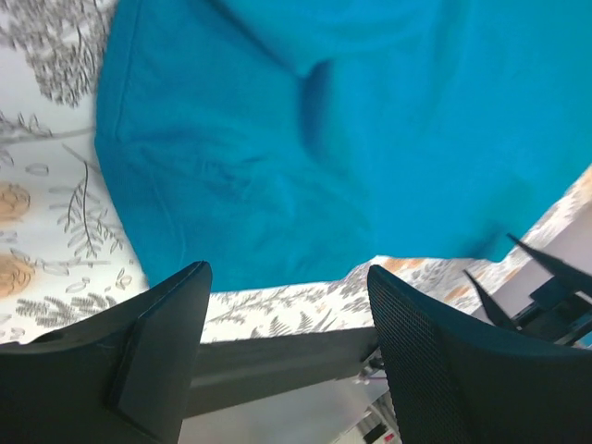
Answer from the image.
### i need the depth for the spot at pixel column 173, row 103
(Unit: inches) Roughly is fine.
5

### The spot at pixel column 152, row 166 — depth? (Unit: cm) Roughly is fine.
15

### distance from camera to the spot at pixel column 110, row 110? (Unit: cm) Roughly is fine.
13

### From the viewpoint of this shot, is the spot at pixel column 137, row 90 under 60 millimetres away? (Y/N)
N

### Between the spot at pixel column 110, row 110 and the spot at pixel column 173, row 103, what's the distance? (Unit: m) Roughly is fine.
0.02

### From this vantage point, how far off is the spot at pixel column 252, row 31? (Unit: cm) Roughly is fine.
14

